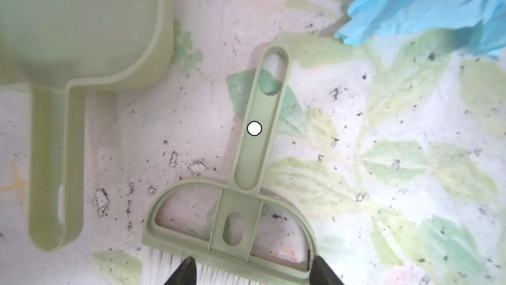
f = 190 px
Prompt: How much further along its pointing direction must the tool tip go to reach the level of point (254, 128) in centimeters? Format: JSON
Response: {"result_cm": 4.7}

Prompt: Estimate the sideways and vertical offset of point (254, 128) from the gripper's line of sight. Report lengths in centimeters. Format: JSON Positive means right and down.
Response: {"right_cm": 0.2, "down_cm": -5.3}

